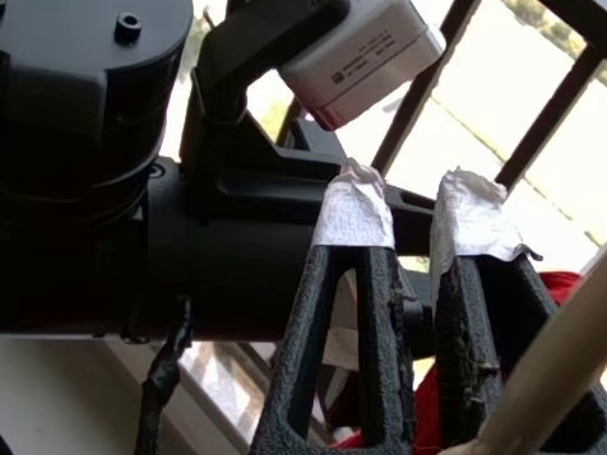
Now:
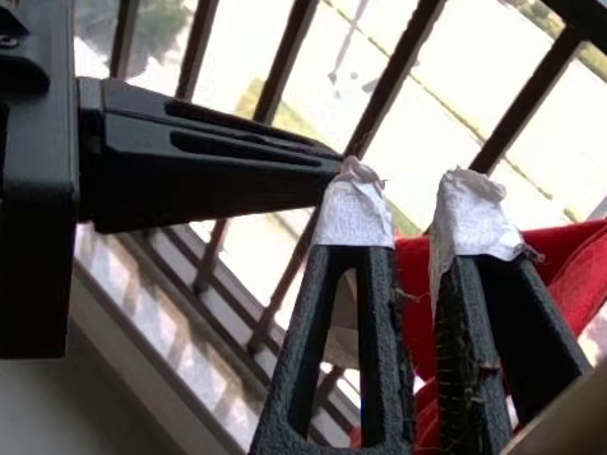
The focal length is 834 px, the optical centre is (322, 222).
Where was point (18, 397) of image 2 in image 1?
[44, 407]
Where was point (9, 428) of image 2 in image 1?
[36, 440]
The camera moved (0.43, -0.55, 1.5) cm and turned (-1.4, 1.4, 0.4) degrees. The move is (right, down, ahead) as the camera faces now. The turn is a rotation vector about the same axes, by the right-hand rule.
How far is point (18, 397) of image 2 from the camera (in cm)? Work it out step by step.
Same point in image 1: (44, 407)
Lens distortion: small
With the camera's turn undone = (44, 407) rotated by (1.4, -1.4, -0.4) degrees = (24, 389)
Parallax in y = 389 - 397 = -8 px, too small to triangulate
Depth ≈ 114.4 cm
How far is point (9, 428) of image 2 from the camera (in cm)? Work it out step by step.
Same point in image 1: (36, 440)
Lens distortion: small
With the camera's turn undone = (36, 440) rotated by (1.4, -1.4, -0.4) degrees = (16, 422)
Parallax in x = 16 - 9 = 7 px, too small to triangulate
Depth ≈ 112.3 cm
